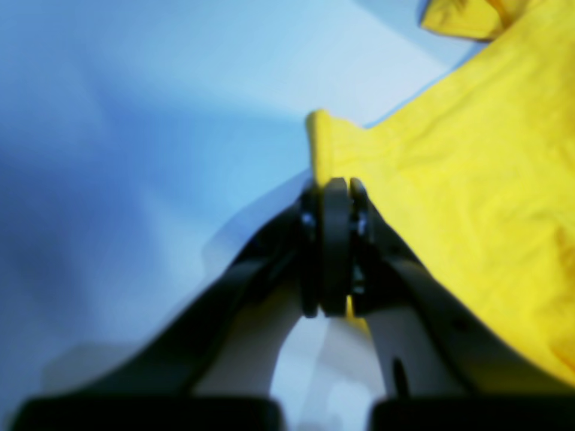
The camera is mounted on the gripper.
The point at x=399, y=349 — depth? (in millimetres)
74
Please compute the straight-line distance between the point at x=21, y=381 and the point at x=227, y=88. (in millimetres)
215
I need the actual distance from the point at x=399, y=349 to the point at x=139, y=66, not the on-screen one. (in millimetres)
261
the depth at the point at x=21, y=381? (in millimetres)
199
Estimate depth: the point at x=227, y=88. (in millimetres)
240
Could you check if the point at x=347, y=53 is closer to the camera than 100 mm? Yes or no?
No
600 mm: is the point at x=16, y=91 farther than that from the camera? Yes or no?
No
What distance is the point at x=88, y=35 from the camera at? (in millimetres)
263
